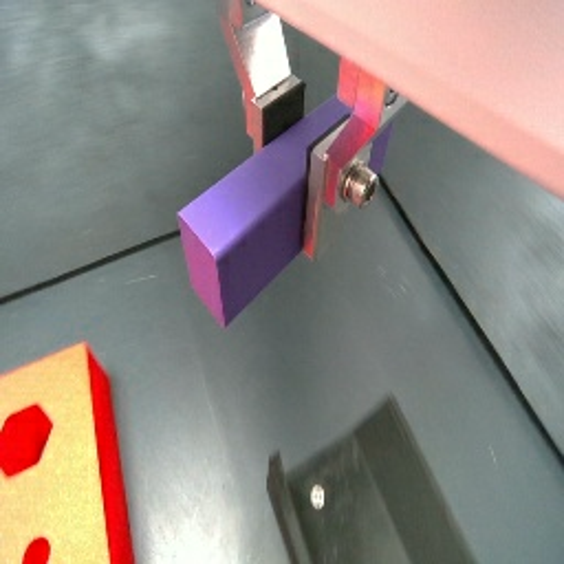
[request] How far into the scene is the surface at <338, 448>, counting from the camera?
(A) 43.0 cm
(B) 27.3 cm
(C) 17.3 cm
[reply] (B) 27.3 cm
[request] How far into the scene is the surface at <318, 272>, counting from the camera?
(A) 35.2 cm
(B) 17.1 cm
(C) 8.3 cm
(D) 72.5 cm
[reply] (A) 35.2 cm
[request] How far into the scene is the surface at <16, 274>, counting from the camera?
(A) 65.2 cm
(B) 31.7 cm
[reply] (B) 31.7 cm
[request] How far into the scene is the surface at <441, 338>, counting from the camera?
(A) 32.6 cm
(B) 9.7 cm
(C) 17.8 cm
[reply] (A) 32.6 cm
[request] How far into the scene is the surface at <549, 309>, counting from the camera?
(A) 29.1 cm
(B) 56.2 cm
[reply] (A) 29.1 cm
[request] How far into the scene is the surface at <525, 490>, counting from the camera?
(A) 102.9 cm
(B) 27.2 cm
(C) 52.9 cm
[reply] (B) 27.2 cm
